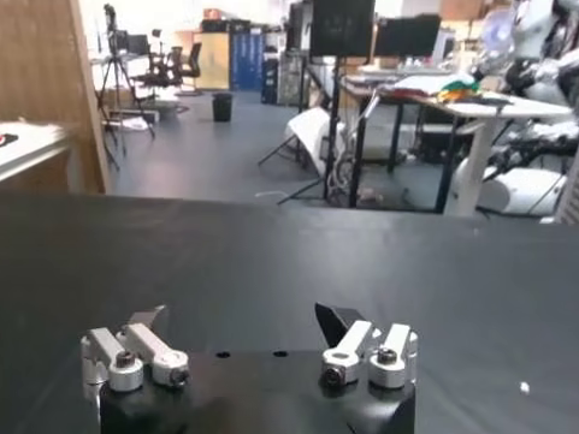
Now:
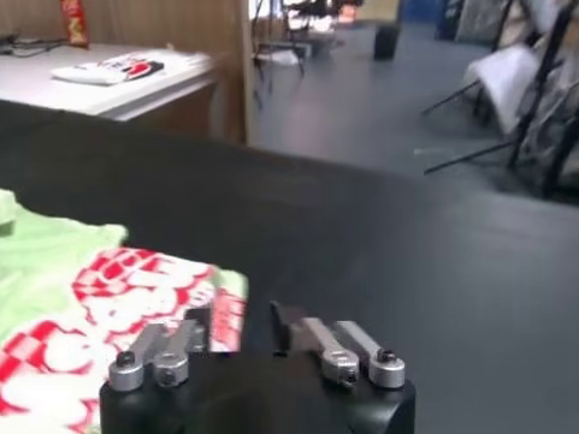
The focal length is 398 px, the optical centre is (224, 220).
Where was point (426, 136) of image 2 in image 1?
[263, 181]
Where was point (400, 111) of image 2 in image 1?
[240, 162]
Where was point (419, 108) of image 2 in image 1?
[255, 159]
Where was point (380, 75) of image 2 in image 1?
[221, 134]
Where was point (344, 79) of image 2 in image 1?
[191, 139]
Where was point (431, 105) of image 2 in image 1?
[264, 155]
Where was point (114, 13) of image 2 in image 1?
out of view
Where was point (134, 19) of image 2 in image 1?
out of view
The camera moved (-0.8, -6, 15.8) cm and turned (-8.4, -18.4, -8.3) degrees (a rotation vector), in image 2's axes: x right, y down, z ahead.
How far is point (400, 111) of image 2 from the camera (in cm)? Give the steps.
Same point in image 1: (240, 162)
Lens distortion: small
Without the rotation = (240, 162) rotated by (8.4, 18.4, 8.3) degrees = (391, 107)
Disparity in x = 391 − 400 = -9 px, too small to triangulate
Depth by eye ≈ 272.0 cm
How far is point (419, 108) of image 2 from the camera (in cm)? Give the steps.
Same point in image 1: (255, 159)
Lens distortion: small
Without the rotation = (255, 159) rotated by (8.4, 18.4, 8.3) degrees = (410, 105)
Disparity in x = 410 − 419 = -9 px, too small to triangulate
Depth by eye ≈ 274.0 cm
